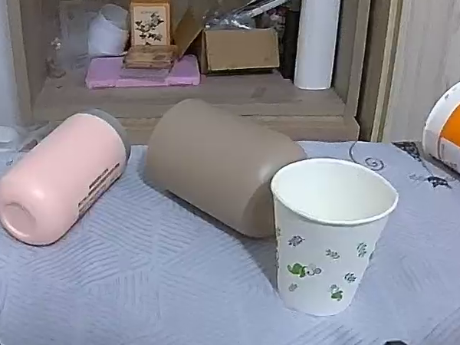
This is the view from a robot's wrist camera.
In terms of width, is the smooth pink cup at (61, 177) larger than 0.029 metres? yes
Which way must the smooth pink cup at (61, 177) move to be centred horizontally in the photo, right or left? right
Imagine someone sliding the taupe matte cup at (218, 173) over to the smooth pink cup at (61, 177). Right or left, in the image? left
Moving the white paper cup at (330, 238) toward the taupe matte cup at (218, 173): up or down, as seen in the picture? up
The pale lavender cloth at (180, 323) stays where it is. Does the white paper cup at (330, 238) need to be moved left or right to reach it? left
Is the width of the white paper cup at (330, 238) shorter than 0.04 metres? no
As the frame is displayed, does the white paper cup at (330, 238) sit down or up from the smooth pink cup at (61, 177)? down
